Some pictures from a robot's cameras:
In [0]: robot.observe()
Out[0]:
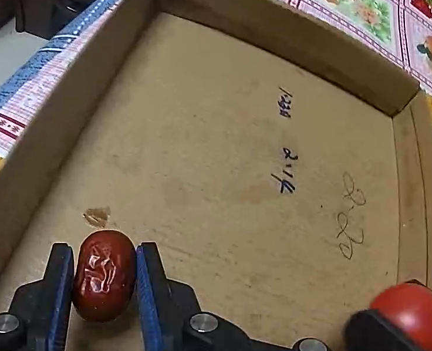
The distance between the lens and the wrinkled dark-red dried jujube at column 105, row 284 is 11 centimeters.
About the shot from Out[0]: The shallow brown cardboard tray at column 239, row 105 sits 20 centimeters from the camera.
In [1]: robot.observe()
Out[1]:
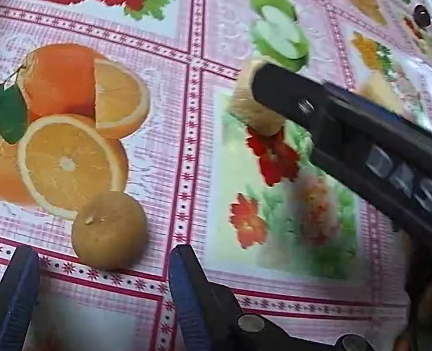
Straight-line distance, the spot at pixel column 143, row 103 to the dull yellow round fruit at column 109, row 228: 7 centimeters.
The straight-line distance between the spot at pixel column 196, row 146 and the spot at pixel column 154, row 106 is 3 centimeters.
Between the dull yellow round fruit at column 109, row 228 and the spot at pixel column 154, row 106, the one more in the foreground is the dull yellow round fruit at column 109, row 228.
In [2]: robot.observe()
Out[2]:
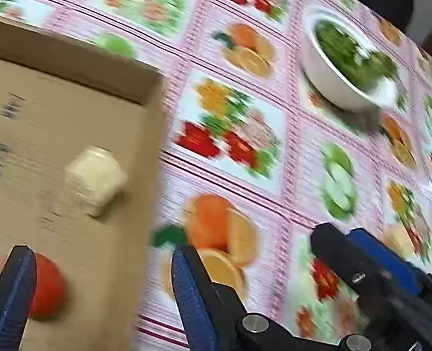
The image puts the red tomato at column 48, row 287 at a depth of 16 centimeters.
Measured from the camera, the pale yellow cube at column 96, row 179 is 20 centimeters away.
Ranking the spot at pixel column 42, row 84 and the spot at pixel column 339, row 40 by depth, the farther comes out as the spot at pixel column 339, row 40.
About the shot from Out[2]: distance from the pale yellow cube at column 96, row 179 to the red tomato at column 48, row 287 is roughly 7 centimeters
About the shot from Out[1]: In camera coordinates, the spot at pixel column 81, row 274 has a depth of 13 centimeters.
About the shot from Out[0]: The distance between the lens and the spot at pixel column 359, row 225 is 19 centimeters.
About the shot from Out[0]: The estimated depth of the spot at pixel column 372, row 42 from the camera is 30 centimeters.
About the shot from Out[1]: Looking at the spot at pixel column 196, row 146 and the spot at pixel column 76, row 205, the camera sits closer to the spot at pixel column 76, row 205.
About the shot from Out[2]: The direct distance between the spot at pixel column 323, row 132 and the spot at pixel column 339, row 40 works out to 12 centimeters.
